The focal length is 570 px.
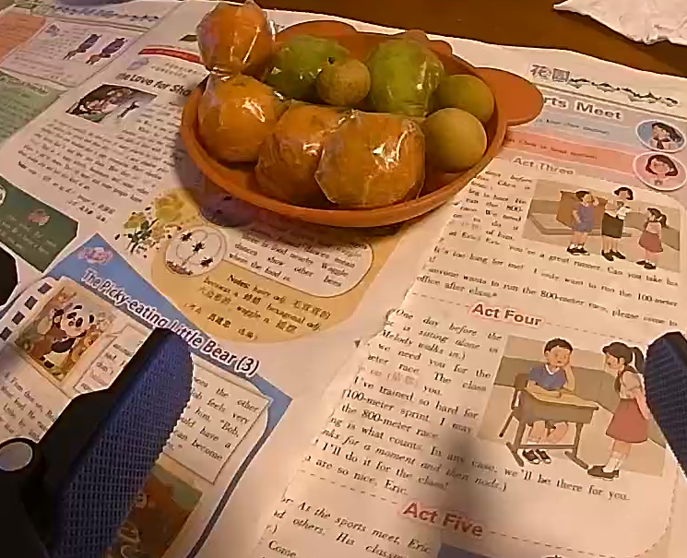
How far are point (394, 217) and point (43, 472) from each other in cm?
15.3

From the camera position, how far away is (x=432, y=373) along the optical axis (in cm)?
18.9

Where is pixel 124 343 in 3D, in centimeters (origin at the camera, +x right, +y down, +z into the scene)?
(-8.6, 2.7, 21.0)

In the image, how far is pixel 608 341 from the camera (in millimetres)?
183

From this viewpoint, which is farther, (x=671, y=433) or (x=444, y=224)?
(x=444, y=224)

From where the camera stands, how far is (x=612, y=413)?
167mm

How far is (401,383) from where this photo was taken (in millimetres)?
188

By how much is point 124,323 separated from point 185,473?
0.232ft

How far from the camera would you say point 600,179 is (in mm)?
234

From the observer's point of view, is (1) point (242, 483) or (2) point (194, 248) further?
(2) point (194, 248)

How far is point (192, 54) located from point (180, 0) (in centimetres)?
13.0

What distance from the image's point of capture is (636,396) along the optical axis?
6.67 inches

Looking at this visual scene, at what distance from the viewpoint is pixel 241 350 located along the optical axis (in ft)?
0.668

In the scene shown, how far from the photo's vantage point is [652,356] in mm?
105

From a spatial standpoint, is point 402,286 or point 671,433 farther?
point 402,286

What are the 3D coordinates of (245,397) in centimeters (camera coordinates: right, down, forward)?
(-3.4, 4.1, 19.1)

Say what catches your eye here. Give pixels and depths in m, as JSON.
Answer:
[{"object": "orange plate", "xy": [332, 210], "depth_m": 0.205}, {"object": "newspaper", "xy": [516, 312], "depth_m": 0.198}]

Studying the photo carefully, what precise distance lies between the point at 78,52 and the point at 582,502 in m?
0.438
